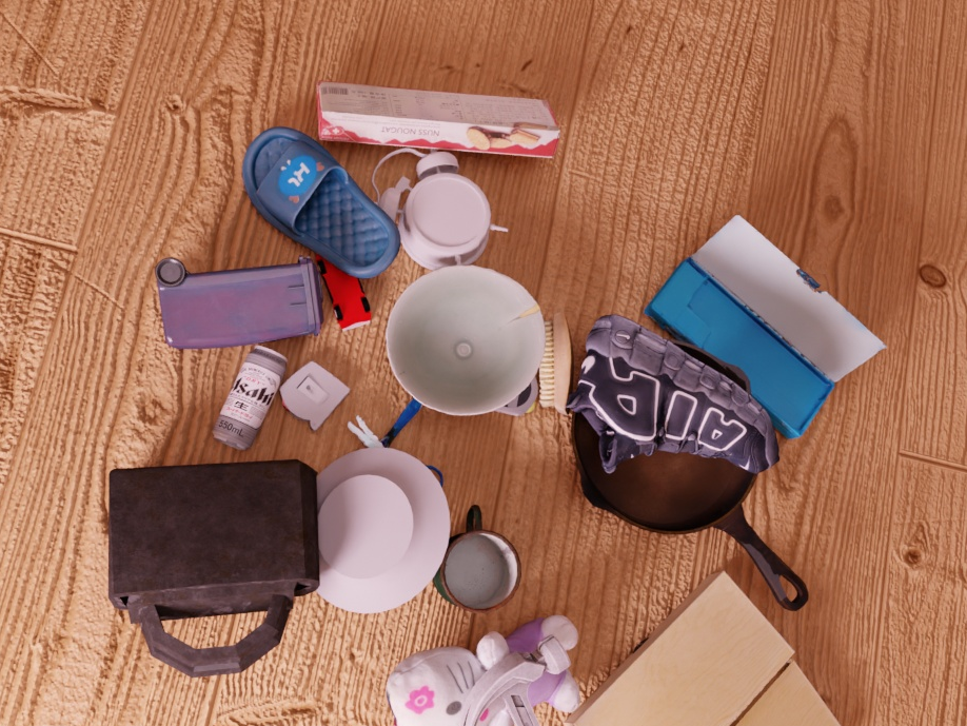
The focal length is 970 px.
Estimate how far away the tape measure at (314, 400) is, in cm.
105.2
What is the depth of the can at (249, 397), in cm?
102.4
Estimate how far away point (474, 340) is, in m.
1.041
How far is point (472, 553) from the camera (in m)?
0.994
